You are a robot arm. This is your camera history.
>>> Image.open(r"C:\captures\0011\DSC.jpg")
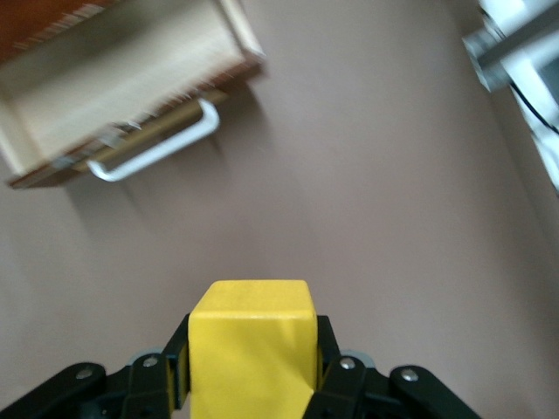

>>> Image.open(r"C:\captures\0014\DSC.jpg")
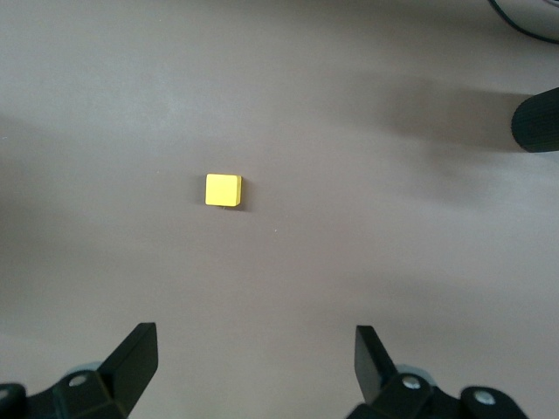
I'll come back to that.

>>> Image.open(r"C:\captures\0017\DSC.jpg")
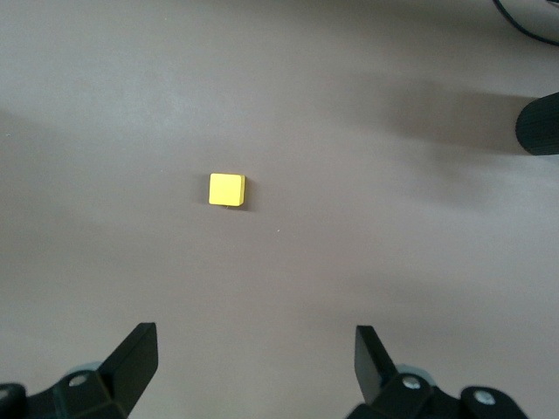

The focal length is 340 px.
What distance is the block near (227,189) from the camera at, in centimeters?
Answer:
about 54.5 cm
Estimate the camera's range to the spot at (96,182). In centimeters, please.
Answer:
about 59.7 cm
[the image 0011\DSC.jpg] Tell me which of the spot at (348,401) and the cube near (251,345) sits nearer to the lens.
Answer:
the spot at (348,401)
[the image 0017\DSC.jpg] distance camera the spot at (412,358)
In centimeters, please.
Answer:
about 61.2 cm
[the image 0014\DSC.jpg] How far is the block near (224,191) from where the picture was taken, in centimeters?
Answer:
about 54.6 cm
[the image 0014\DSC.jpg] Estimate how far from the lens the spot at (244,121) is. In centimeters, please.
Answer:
about 58.1 cm
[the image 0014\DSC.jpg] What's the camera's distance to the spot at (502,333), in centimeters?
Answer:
about 60.4 cm
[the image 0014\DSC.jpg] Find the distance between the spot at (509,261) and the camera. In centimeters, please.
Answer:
about 59.2 cm
